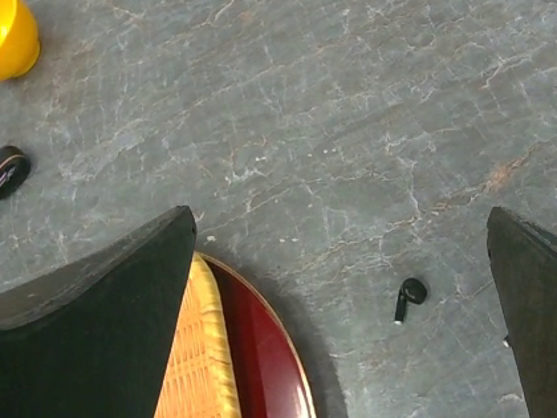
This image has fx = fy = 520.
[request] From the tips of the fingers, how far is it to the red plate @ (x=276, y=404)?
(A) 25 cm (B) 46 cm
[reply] A
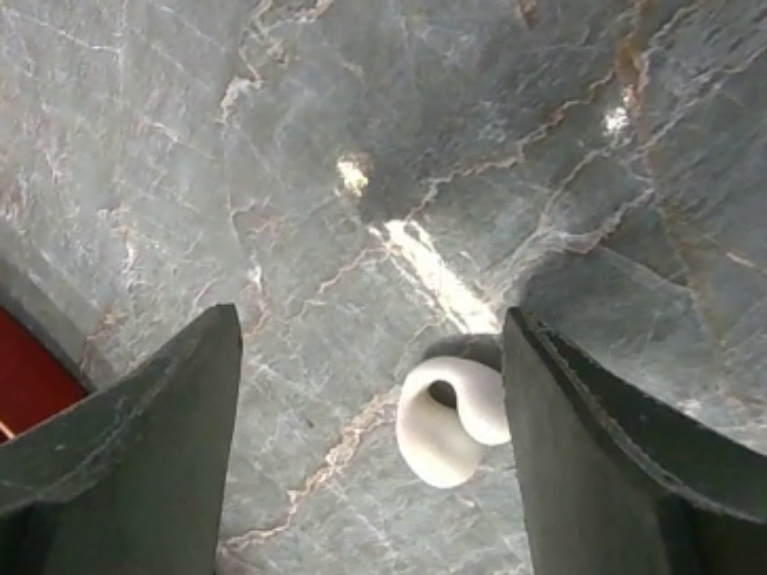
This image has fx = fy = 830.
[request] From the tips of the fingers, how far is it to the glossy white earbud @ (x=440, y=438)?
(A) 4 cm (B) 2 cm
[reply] A
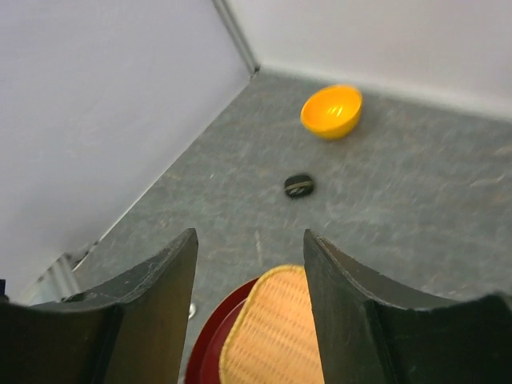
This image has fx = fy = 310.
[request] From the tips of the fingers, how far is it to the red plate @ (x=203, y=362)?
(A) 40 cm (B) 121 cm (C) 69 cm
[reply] A
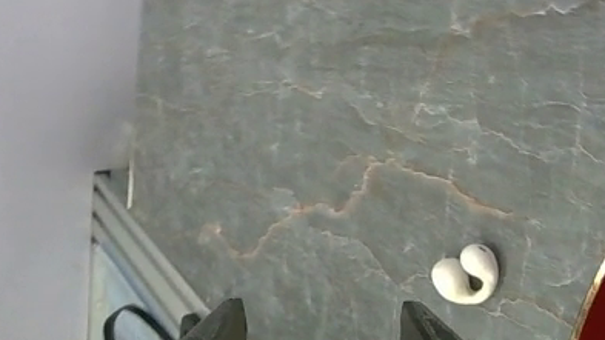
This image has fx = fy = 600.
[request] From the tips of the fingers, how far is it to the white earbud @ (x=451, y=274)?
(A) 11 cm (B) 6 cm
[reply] A
